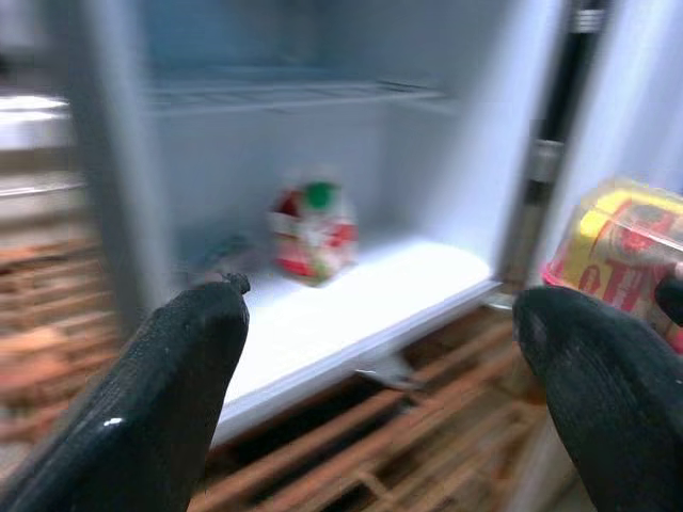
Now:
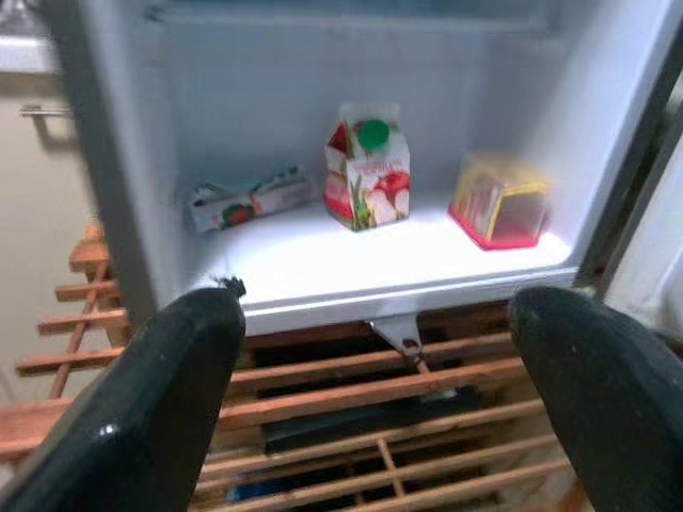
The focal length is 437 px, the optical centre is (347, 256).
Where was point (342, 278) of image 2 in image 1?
[327, 338]
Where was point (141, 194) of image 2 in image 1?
hidden
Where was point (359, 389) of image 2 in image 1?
[379, 437]
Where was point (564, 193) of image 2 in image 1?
[477, 219]
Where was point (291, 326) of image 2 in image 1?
[298, 397]
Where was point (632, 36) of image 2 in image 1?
[513, 97]
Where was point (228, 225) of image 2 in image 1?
hidden
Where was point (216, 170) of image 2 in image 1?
hidden
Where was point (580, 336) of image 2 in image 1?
on the gripper
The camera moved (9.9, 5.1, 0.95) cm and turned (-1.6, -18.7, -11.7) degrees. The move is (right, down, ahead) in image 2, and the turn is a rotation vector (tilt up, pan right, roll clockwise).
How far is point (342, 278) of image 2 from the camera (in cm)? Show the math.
In image 1: (327, 338)
Lens distortion: small
Corrected for the turn = (327, 338) rotated by (1.6, 18.7, 11.7) degrees = (456, 337)
Parallax in x = 456 - 342 = 114 px
Pixels from centre = 456 - 347 = 109 px
Depth = (focal length × move right - pixels from centre × move ahead) / parallax = (437 × 9.9 - 109 × 0.95) / 114 = (4326.3 - 103.55) / 114 = 4222.75 / 114 = 37.0 cm
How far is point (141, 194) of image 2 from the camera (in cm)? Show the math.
In image 1: hidden, so can't triangulate
Depth ≈ 26.5 cm
